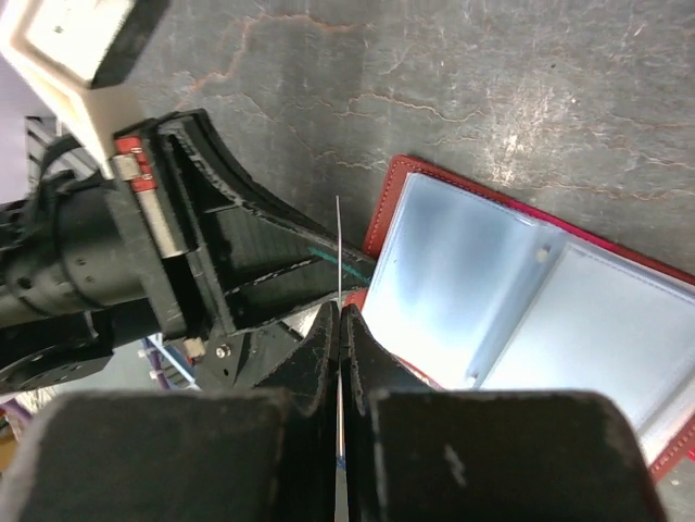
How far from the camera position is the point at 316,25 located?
22.4 cm

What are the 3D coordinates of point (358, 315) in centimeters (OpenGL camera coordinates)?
(0.4, -1.6, -13.0)

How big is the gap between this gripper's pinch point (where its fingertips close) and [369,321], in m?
0.08

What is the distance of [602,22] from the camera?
151 millimetres

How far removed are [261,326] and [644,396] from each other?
0.17 metres

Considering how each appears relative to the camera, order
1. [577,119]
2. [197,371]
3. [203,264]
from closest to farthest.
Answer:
[577,119] < [203,264] < [197,371]

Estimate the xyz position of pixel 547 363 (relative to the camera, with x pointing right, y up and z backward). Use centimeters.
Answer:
(8.8, -4.4, -18.3)

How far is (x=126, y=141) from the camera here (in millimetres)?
152

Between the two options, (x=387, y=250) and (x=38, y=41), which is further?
(x=387, y=250)

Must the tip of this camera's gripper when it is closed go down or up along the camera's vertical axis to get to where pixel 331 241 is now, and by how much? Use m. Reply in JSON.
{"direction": "up", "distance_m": 0.028}

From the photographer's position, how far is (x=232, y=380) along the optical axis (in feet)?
1.09

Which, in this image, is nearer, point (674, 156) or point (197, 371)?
point (674, 156)

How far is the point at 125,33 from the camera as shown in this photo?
0.15m

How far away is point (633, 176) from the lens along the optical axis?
15.5 centimetres

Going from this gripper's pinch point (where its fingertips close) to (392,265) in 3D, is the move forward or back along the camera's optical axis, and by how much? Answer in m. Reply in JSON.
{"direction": "forward", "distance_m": 0.065}

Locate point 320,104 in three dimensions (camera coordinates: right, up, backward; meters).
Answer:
(-0.014, 0.087, -0.234)

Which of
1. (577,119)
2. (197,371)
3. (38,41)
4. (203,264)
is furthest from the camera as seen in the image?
(197,371)

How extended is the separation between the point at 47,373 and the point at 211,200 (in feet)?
0.55

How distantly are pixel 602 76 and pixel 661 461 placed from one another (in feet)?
0.50

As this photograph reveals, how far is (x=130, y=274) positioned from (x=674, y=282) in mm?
214

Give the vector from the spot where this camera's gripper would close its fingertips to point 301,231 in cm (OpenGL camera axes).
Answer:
(-1.9, 3.2, -5.1)

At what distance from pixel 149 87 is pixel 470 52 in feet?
0.85

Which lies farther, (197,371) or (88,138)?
(197,371)

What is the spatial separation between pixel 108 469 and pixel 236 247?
0.17 meters

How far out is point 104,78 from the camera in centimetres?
15.4

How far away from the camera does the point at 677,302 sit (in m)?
0.15

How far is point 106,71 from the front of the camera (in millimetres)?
153
